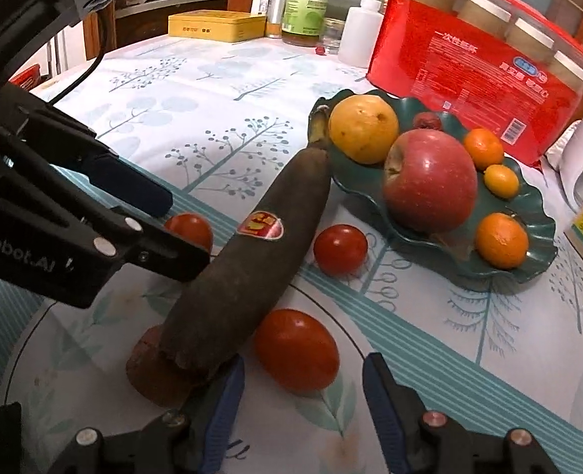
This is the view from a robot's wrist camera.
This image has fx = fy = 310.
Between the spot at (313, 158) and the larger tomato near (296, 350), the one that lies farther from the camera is the spot at (313, 158).
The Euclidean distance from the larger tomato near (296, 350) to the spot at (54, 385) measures 11.8 centimeters.
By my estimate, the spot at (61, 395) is 9.8 centimeters from the camera.
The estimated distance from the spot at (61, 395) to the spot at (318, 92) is 35.9 centimeters.
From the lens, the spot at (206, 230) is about 14.5 centimeters away.
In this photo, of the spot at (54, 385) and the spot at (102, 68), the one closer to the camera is the spot at (54, 385).
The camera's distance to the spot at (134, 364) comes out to 9.6 centimeters.
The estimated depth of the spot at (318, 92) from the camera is 33.0 centimeters.
